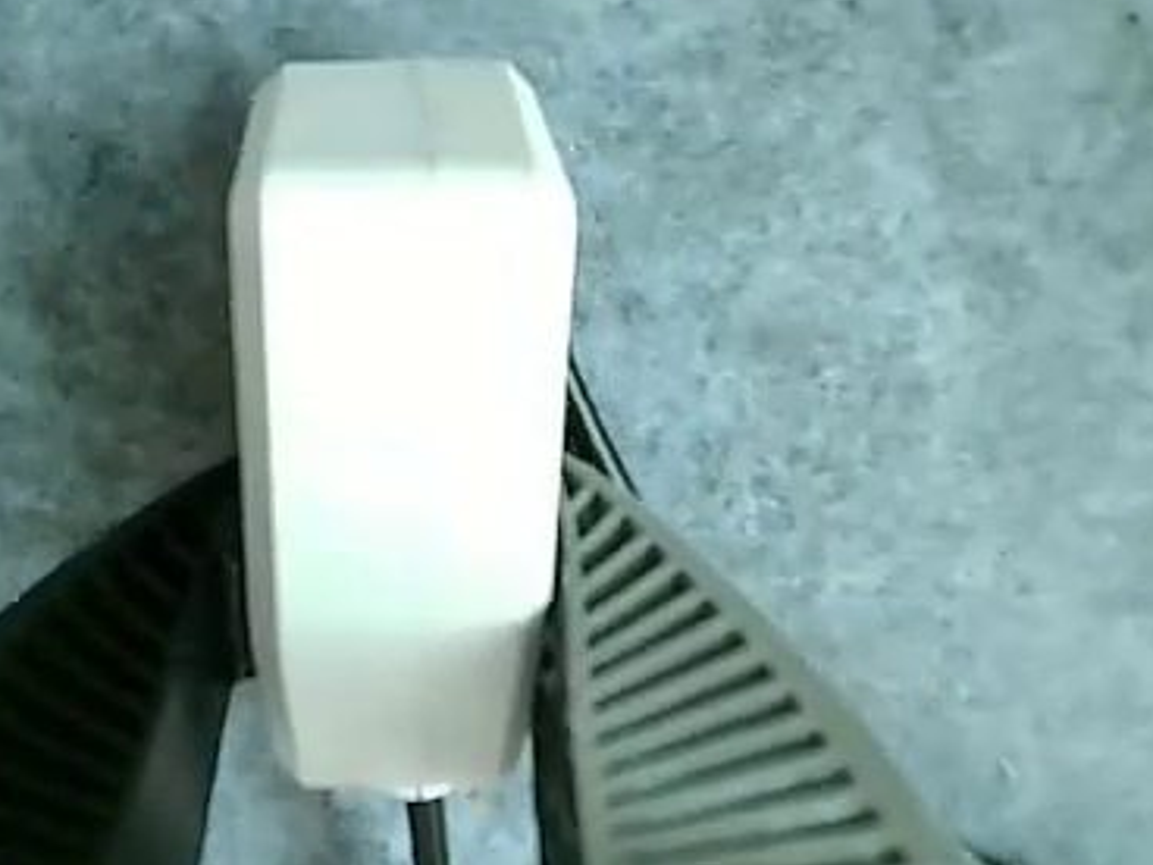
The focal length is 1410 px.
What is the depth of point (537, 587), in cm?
10.6
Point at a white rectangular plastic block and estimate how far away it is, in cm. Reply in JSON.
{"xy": [402, 192], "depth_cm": 9.4}
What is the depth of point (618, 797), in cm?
8.7
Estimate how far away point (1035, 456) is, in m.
0.133
